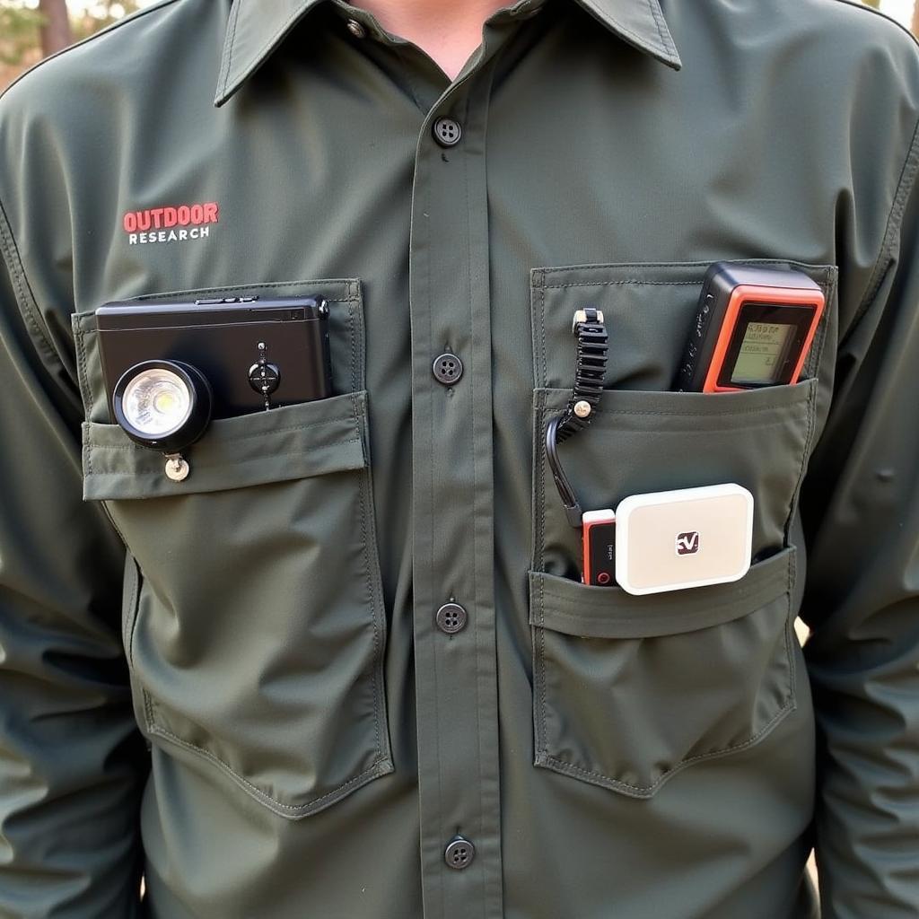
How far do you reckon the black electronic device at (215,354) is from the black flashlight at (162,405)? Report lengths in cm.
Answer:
roughly 3.2cm
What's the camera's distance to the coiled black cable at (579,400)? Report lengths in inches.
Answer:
roughly 23.4in
